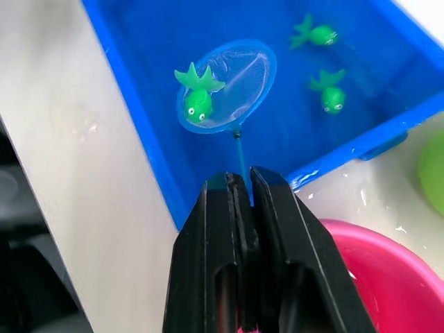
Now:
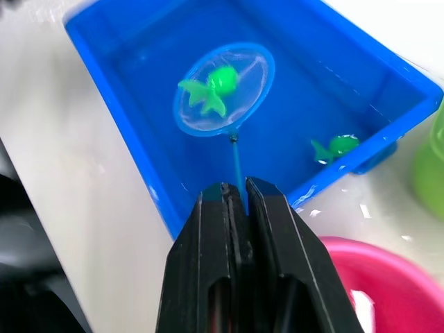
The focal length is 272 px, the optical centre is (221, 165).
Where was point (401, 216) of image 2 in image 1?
[401, 208]
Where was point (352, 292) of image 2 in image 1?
hidden
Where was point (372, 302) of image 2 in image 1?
hidden
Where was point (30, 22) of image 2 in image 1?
out of view
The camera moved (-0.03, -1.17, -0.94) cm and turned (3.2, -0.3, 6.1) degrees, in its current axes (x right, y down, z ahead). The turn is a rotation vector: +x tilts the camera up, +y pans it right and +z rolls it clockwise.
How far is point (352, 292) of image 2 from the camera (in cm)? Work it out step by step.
In image 1: hidden, so can't triangulate
Depth by eye ≈ 18.8 cm
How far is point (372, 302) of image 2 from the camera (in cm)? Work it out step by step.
In image 1: hidden, so can't triangulate
Depth by eye ≈ 18.0 cm
